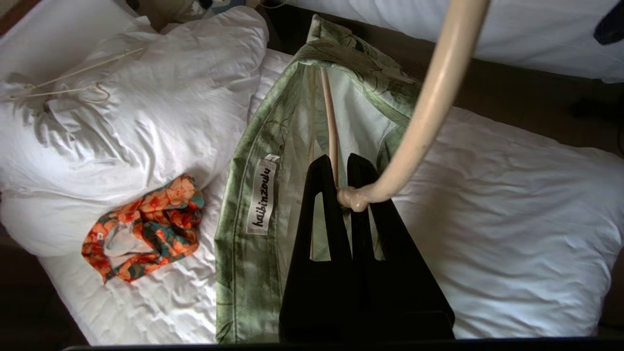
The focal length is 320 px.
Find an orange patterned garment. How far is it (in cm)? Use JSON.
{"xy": [142, 234], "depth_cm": 91.9}
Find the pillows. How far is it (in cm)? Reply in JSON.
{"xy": [122, 107], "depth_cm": 90.6}
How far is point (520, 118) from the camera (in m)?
1.421
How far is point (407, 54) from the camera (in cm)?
182.4
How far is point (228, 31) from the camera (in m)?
1.118
